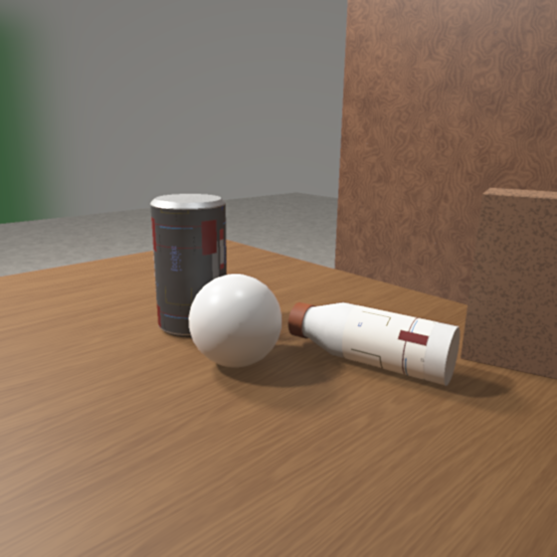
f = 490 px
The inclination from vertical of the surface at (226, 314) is 27 degrees.
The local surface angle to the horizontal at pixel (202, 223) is 90 degrees.
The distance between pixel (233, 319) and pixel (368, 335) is 4.1 in.
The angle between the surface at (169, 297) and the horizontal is 90 degrees.
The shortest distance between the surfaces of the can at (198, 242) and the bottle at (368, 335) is 2.7 in.
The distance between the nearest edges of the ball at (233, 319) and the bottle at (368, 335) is 0.6 in.
